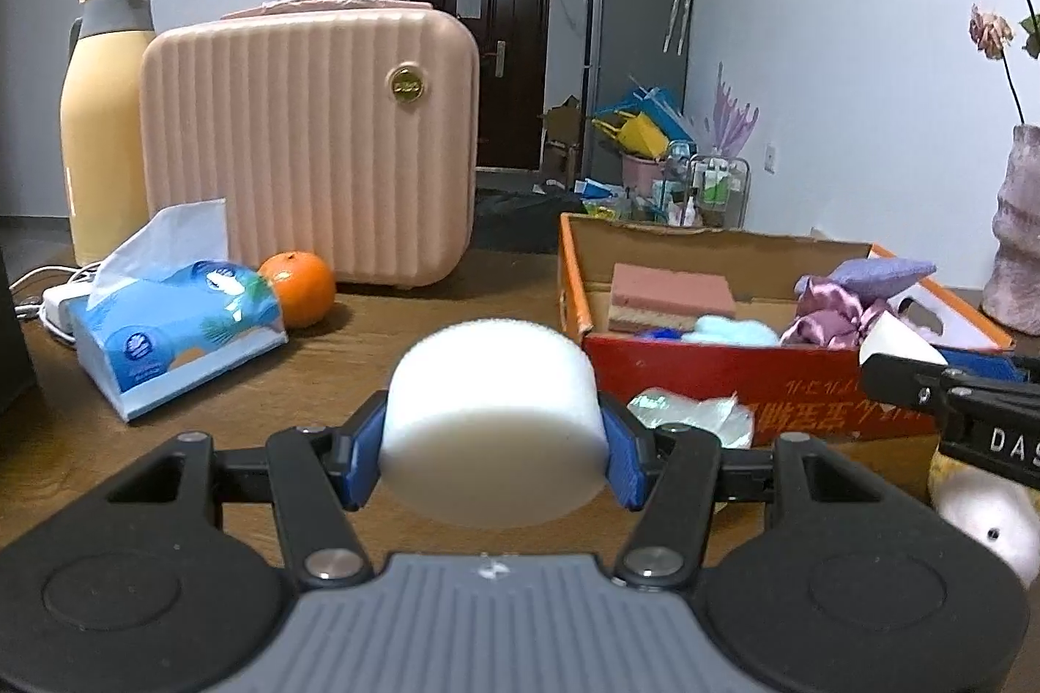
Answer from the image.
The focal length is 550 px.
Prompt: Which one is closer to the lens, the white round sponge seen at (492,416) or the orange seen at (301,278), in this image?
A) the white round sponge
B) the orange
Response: A) the white round sponge

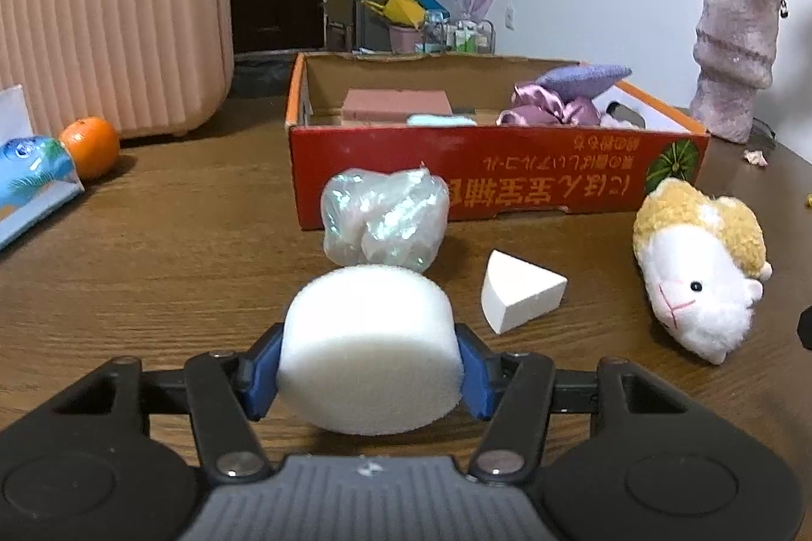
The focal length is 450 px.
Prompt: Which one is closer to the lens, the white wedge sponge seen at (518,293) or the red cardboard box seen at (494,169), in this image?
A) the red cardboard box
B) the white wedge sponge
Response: B) the white wedge sponge

